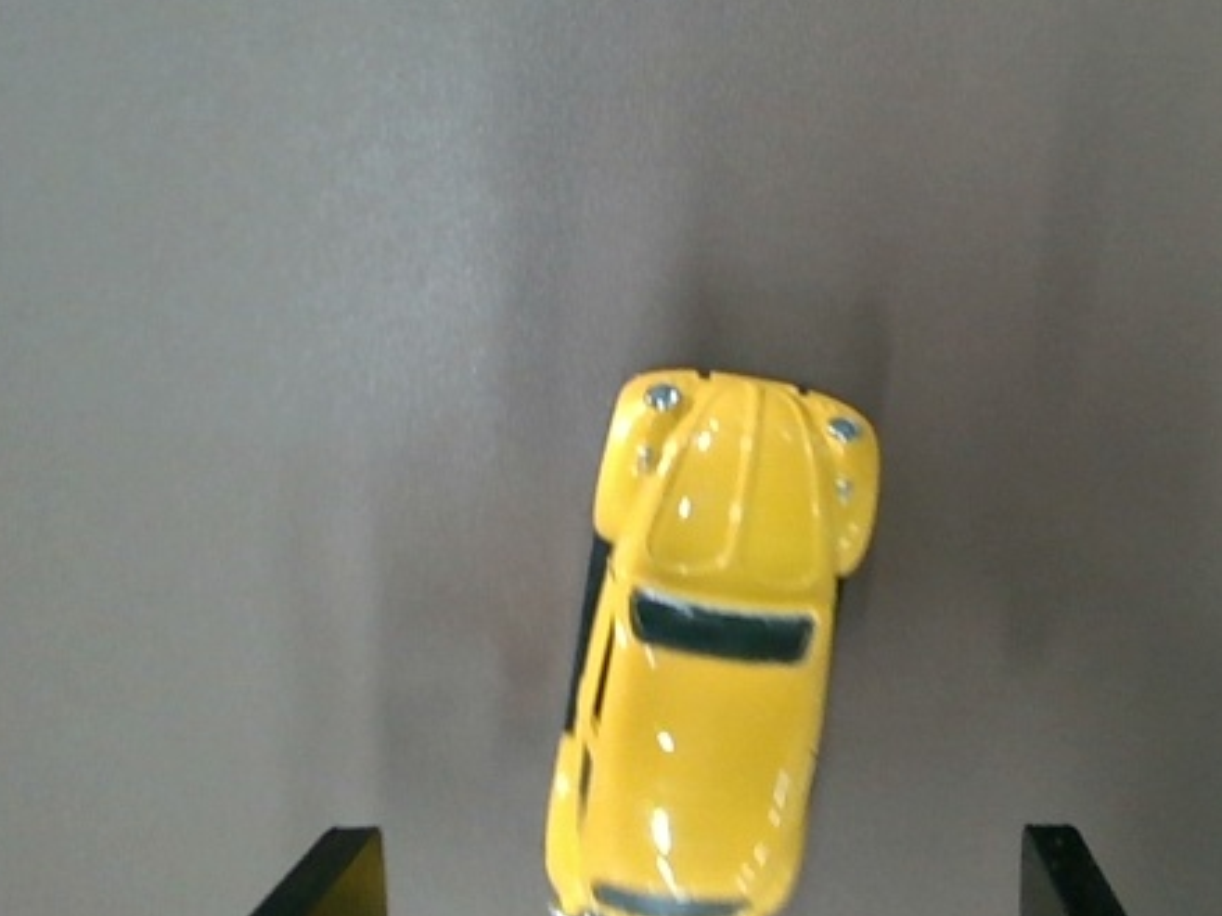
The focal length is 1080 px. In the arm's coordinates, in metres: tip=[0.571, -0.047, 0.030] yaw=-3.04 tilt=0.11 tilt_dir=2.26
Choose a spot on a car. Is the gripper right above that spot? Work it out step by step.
Car: pixel (702, 672)
Spot straight below the gripper: (706, 816)
Gap right in the picture: about 0.001 m
Gap up in the picture: about 0.025 m
Picture right, in the arm's axes = (cos(yaw), sin(yaw)) = (cos(-3.04), sin(-3.04)) = (-0.995, -0.101)
Picture up, in the arm's axes = (-sin(yaw), cos(yaw)) = (0.101, -0.995)
Move = gap right * picture right + gap up * picture up = 0.001 * (-0.995, -0.101) + 0.025 * (0.101, -0.995) = (0.002, -0.025) m
Goal = tip + move = (0.571, -0.047) + (0.002, -0.025) = (0.573, -0.072) m
Length of the move = sqrt(0.002^2 + (-0.025)^2) = 0.025 m
Lined up (within 0.02 m)? 0.025 >= 0.02, so no
